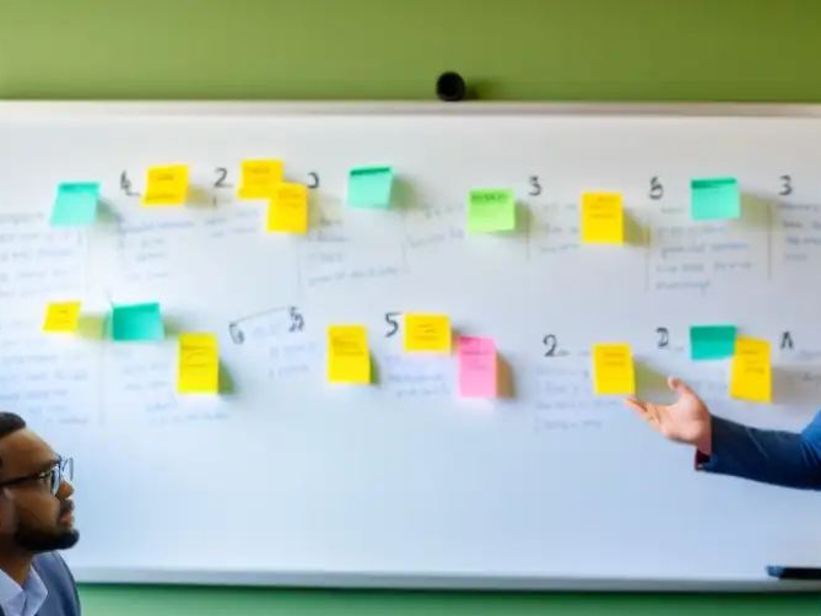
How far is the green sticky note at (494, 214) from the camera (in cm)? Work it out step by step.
Edge pixels: (466, 211), (516, 211)
True size: about 11.6 cm
Size in pixels = 516 - 466 = 50 px
Focal length: about 1200 px
Depth = focal length * true size / size in pixels = 1200 * 11.6 / 50 = 278.4 cm
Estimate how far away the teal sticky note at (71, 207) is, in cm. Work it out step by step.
Edge pixels: (52, 204), (97, 204)
True size: about 10.6 cm
Size in pixels = 97 - 52 = 45 px
Depth = focal length * true size / size in pixels = 1200 * 10.6 / 45 = 282.7 cm
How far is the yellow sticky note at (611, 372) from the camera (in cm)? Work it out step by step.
Edge pixels: (613, 343), (613, 395)
True size: about 12.1 cm
Size in pixels = 395 - 343 = 52 px
Depth = focal length * true size / size in pixels = 1200 * 12.1 / 52 = 279.2 cm
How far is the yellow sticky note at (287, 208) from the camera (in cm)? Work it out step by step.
Edge pixels: (287, 182), (287, 233)
True size: about 12.1 cm
Size in pixels = 233 - 182 = 51 px
Depth = focal length * true size / size in pixels = 1200 * 12.1 / 51 = 284.7 cm
